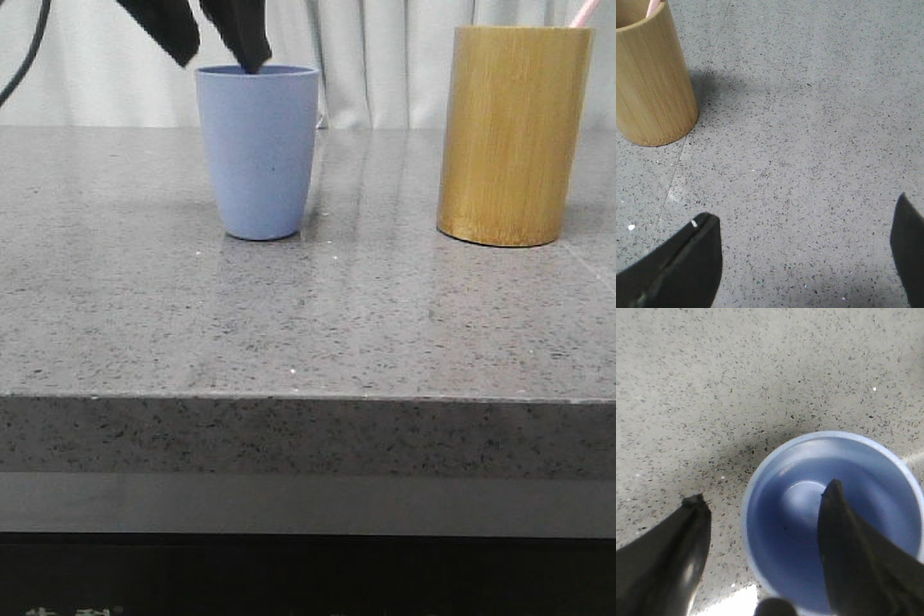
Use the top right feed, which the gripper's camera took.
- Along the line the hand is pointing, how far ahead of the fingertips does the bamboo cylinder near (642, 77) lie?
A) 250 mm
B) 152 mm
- B
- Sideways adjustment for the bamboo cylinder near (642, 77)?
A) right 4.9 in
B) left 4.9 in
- B
